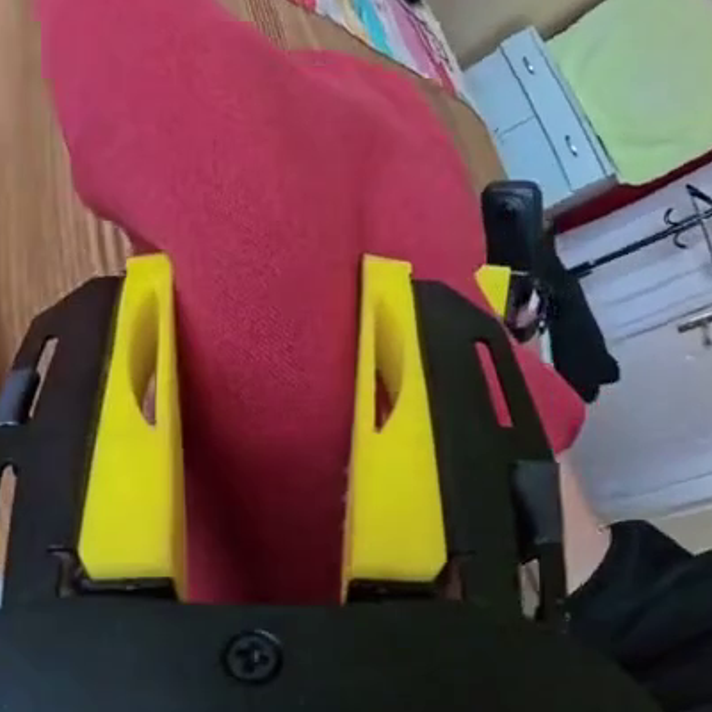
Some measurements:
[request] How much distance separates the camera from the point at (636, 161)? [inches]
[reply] 87.7 inches
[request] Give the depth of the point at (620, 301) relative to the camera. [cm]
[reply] 258.8 centimeters
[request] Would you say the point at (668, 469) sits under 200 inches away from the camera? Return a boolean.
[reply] True
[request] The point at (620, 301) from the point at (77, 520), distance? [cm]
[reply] 294.6 centimeters
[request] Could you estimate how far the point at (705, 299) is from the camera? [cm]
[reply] 230.6 centimeters
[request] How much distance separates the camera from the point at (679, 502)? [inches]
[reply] 100.1 inches
